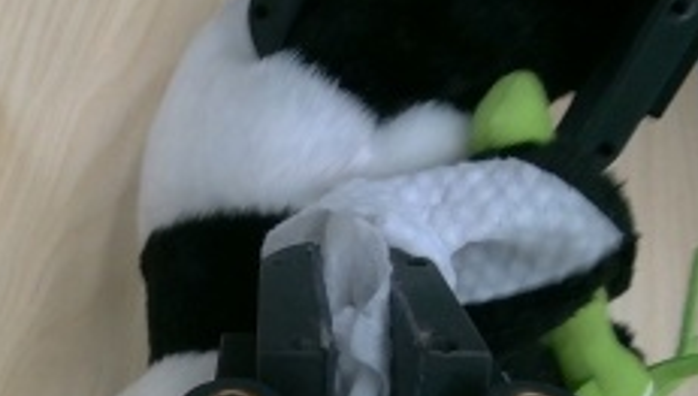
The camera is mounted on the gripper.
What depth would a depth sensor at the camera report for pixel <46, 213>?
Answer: Depth: 0.237 meters.
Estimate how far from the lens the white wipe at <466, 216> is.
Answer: Around 0.103 meters.
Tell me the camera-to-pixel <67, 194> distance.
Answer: I'd say 0.242 meters.
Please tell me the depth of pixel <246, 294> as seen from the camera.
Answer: Somewhere near 0.111 meters.
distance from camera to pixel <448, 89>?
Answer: Close to 0.128 meters.
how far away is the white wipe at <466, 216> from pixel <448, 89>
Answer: Looks like 0.034 meters.
